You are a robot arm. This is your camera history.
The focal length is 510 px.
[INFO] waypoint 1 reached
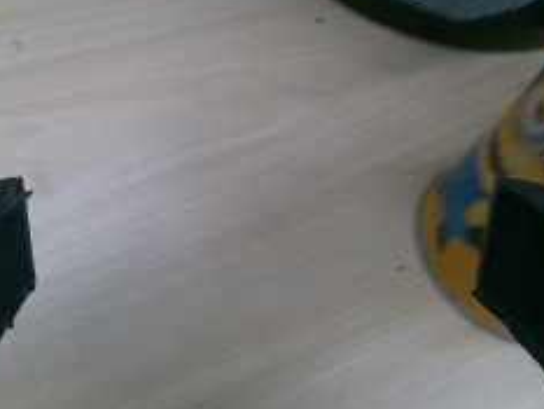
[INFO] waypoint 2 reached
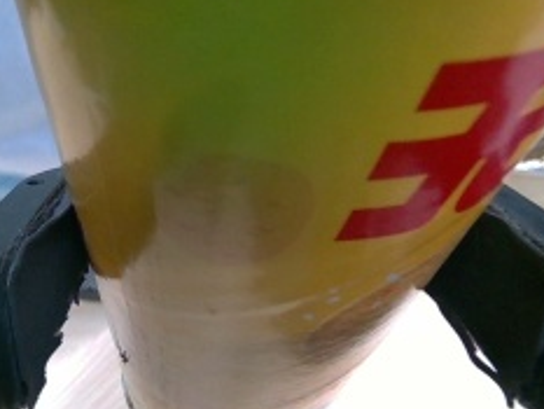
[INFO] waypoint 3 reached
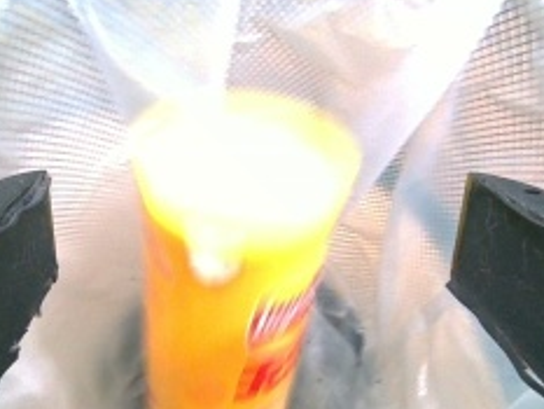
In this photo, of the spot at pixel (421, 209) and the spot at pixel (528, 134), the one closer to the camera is the spot at pixel (528, 134).
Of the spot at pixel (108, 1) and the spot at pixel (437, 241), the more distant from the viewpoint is the spot at pixel (437, 241).
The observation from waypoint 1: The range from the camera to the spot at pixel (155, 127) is 19.9 cm.
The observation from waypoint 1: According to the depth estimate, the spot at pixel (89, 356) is 15.6 cm from the camera.
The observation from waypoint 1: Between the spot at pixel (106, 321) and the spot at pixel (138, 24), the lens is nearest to the spot at pixel (106, 321).
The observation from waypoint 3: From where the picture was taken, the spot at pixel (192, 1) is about 18.1 cm away.
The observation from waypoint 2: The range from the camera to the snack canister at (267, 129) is 4.4 cm.
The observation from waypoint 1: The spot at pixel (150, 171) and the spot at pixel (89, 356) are 7.0 cm apart.
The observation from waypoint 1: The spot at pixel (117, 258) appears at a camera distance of 17.2 cm.
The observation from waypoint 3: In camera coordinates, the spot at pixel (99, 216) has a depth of 21.6 cm.
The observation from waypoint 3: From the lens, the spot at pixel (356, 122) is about 23.1 cm away.
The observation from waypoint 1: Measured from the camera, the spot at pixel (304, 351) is 17.0 cm away.
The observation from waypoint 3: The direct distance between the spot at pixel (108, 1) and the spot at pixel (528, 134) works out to 15.6 cm.
